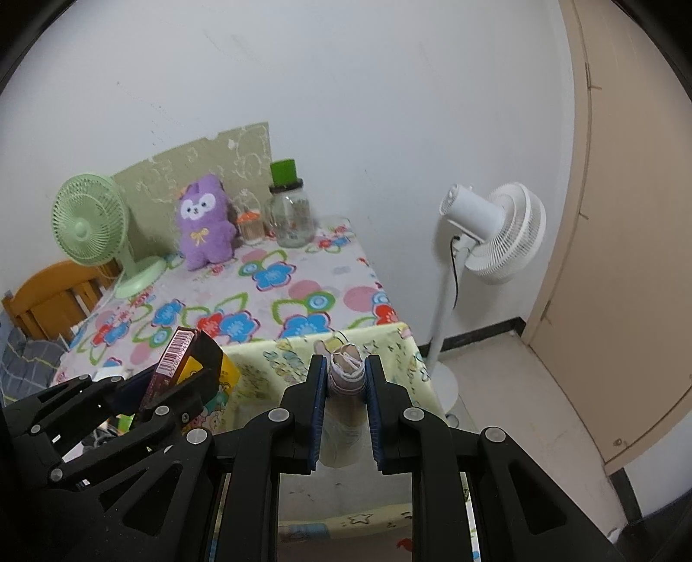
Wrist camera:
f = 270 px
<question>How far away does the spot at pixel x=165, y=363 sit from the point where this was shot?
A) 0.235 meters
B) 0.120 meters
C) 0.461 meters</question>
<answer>B)</answer>
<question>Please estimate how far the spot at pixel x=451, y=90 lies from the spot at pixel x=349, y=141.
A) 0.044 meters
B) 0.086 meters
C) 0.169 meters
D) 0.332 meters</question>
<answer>D)</answer>
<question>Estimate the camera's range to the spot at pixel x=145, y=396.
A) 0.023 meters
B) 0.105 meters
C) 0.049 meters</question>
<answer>B)</answer>
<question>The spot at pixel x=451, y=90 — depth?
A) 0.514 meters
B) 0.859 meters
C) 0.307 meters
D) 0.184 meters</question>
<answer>A)</answer>
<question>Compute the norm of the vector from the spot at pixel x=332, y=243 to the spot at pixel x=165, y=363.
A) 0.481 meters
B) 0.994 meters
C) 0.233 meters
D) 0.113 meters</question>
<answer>A)</answer>
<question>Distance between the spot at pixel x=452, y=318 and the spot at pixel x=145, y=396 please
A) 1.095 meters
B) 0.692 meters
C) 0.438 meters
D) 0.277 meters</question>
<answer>A)</answer>
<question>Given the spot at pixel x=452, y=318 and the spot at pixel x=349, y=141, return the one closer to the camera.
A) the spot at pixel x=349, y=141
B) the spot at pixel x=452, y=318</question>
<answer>A)</answer>
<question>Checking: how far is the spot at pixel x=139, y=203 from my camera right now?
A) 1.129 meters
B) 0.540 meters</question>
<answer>B)</answer>
